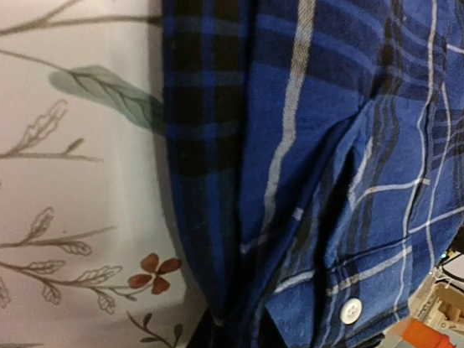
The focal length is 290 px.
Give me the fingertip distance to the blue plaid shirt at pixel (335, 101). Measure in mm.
approx 78 millimetres
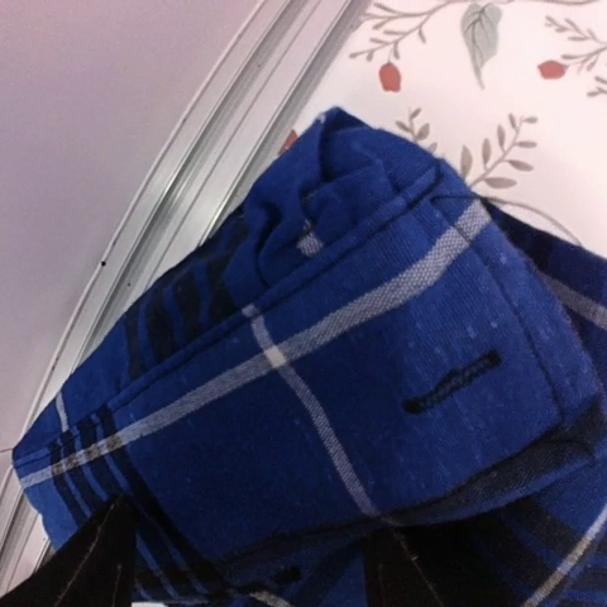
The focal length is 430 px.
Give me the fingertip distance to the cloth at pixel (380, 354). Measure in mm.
approx 56 millimetres
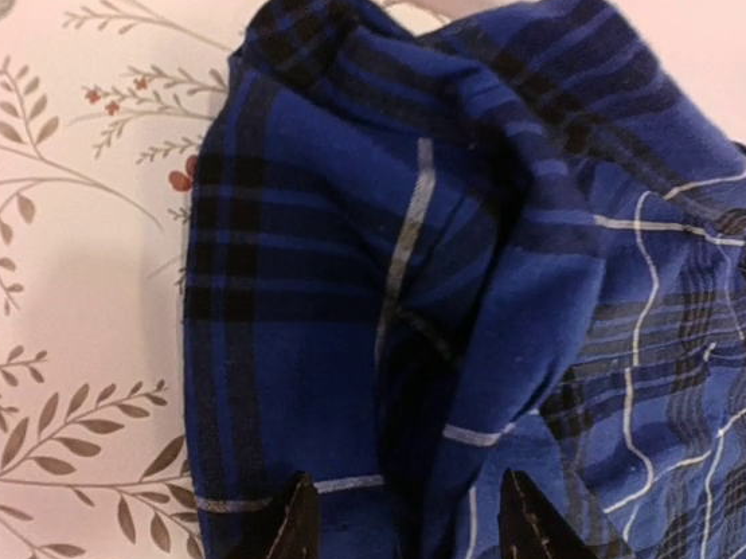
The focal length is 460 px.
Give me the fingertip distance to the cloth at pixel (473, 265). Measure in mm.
approx 53 millimetres
